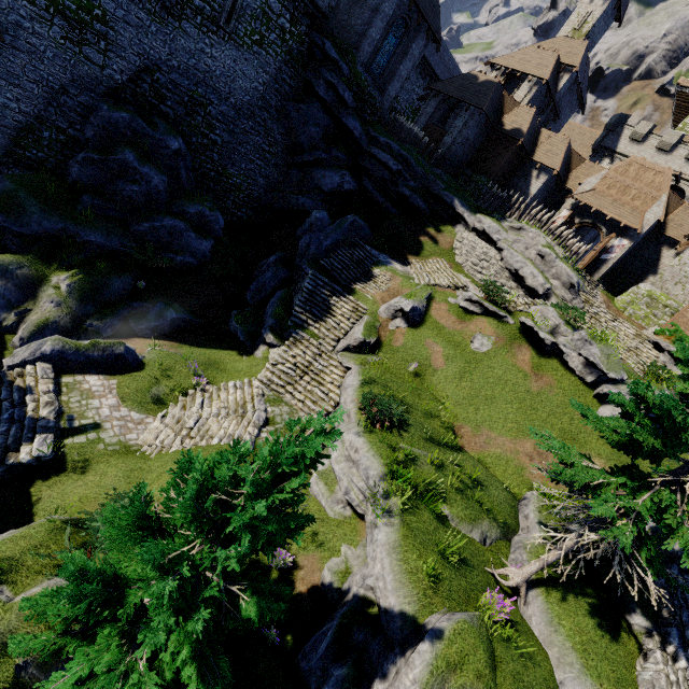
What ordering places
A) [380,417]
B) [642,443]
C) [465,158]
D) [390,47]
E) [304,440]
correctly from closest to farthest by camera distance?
[304,440] → [642,443] → [380,417] → [390,47] → [465,158]

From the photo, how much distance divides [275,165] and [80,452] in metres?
21.9

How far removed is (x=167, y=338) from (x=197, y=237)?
6.34m

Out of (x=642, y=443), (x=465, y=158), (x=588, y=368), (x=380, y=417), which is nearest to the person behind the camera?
(x=642, y=443)

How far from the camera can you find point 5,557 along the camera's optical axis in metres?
7.71

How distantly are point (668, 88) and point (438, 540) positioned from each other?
106 meters

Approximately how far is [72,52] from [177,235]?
29.8ft

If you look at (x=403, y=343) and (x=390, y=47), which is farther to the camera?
(x=390, y=47)

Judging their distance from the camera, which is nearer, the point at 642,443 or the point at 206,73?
the point at 642,443

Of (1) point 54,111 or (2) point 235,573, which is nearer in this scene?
(2) point 235,573

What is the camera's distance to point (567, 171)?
3291 centimetres

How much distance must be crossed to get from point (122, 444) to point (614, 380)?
68.7ft

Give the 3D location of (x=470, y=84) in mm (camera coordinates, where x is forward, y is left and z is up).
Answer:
(30766, -11297, 23218)

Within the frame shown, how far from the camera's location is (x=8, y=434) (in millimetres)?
10633

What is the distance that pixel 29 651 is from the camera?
6.07 metres

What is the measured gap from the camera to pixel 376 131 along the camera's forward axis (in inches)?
1004

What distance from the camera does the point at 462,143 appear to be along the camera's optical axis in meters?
30.8

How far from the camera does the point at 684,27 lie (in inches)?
2815

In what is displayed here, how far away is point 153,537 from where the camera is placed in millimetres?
5758

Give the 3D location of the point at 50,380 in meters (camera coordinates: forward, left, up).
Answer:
(12.12, 10.36, -1.27)

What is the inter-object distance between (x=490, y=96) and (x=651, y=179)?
1432 cm

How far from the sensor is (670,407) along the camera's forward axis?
664 cm

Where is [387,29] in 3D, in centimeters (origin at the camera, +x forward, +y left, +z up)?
(2369, -292, 2165)
